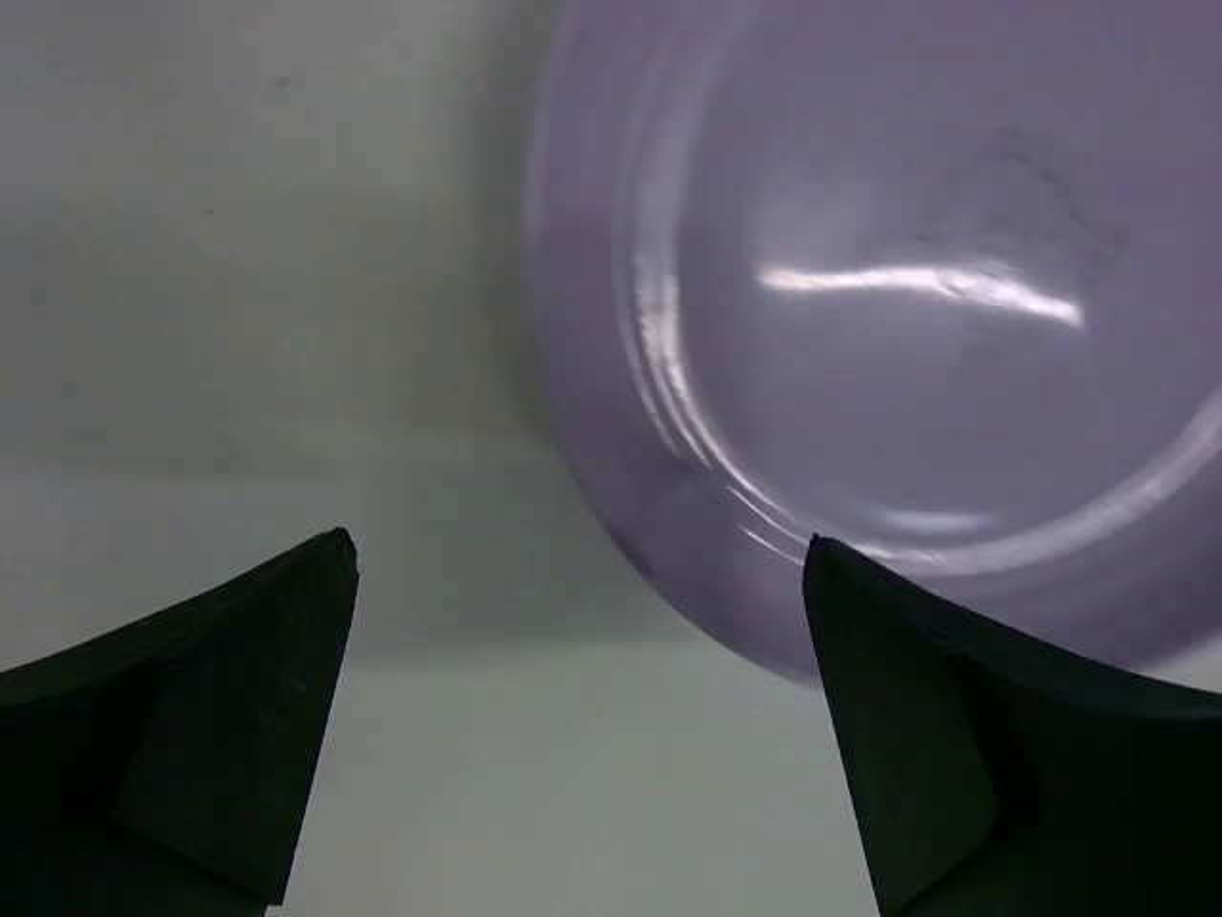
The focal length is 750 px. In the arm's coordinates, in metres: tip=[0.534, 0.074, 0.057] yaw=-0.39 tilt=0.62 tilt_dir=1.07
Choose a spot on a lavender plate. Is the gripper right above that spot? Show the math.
Lavender plate: at (917, 287)
Where the gripper would land: (579, 506)
Gap right in the image ≈ 0.074 m
Gap up in the image ≈ 0.051 m
Image right, in the arm's axes = (cos(yaw), sin(yaw)) = (cos(-0.39), sin(-0.39)) = (0.925, -0.380)
Image up, in the arm's axes = (-sin(yaw), cos(yaw)) = (0.380, 0.925)
Move = gap right * image right + gap up * image up = 0.074 * (0.925, -0.380) + 0.051 * (0.380, 0.925) = (0.088, 0.019) m
Target = tip + move = (0.534, 0.074) + (0.088, 0.019) = (0.622, 0.093) m
Length of the move = sqrt(0.088^2 + 0.019^2) = 0.090 m
Lined up (within 0.02 m)? 0.090 >= 0.02, so no
